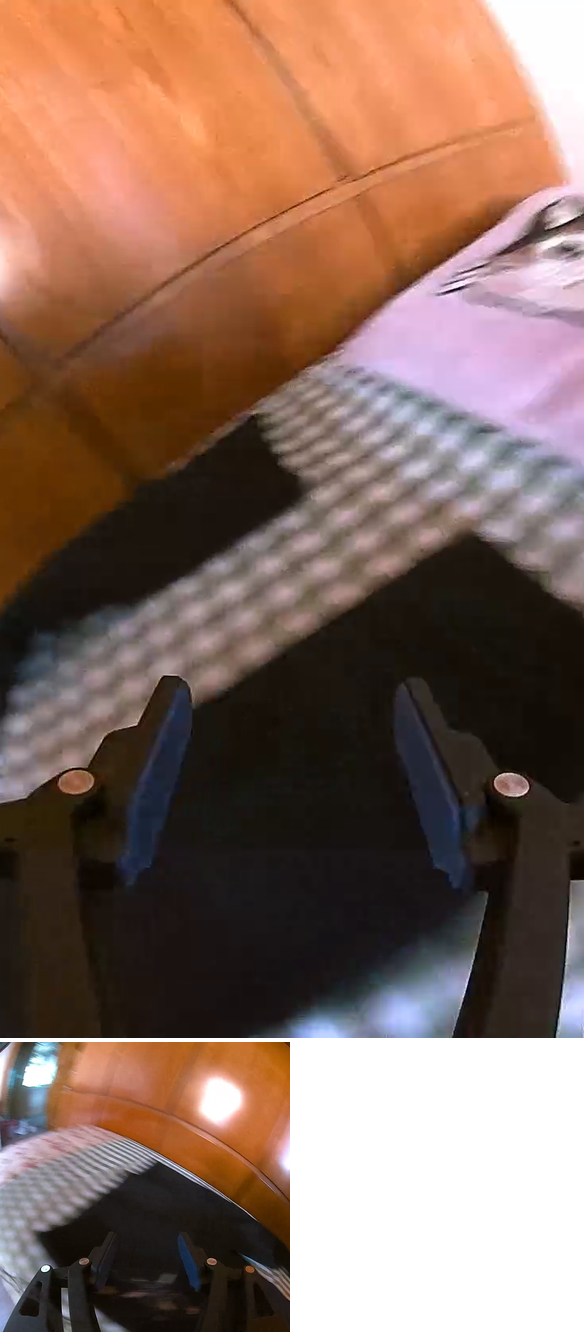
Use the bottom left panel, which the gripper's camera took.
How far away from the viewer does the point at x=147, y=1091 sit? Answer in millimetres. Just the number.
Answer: 454
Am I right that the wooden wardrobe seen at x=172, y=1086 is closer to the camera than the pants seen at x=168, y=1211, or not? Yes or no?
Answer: no
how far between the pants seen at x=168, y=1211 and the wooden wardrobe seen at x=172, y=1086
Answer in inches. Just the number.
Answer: 17.5
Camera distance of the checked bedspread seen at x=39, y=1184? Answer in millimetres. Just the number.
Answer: 199
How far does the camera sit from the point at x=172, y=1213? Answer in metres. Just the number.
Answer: 0.266
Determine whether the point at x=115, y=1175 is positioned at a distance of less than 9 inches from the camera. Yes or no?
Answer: no
